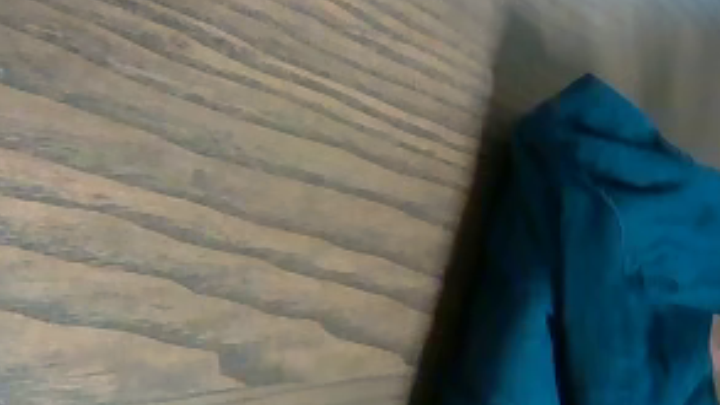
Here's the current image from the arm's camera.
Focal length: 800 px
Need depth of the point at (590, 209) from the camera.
The point at (590, 209) sits about 29.0 centimeters away.
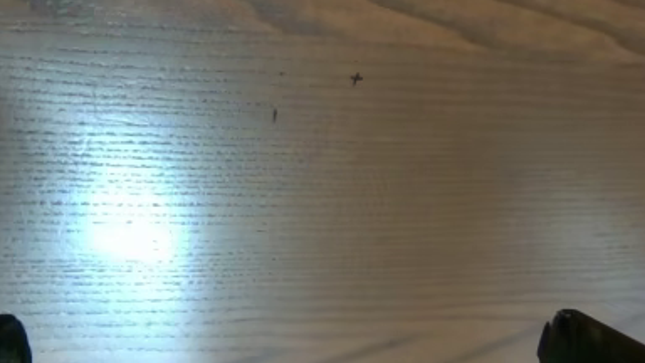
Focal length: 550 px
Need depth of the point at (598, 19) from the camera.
The point at (598, 19) sits about 25.7 centimeters away.
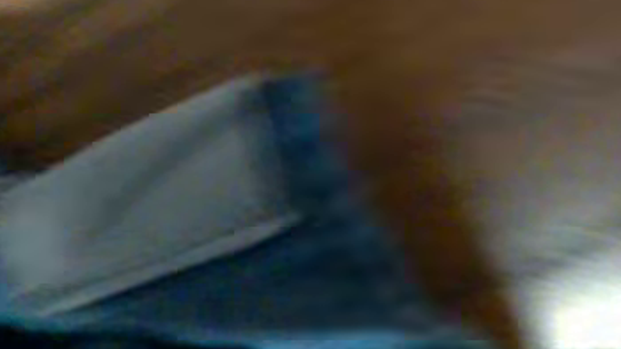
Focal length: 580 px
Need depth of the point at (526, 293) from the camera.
The point at (526, 293) sits about 7.9 centimeters away.
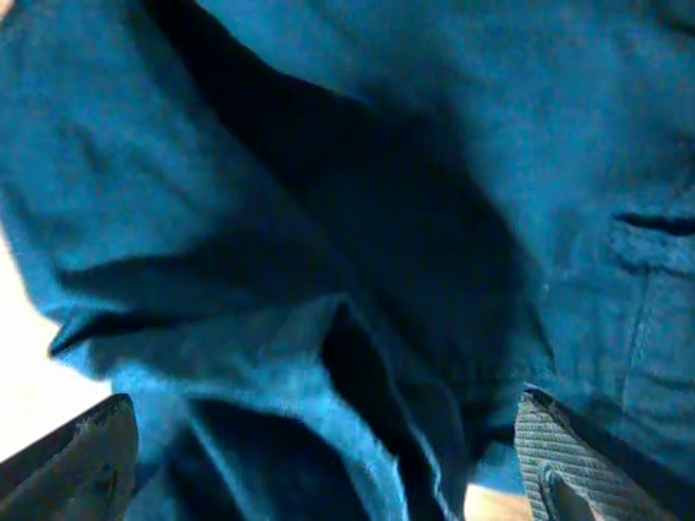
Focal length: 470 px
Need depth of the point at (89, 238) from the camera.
The point at (89, 238) sits about 13.6 centimeters away.
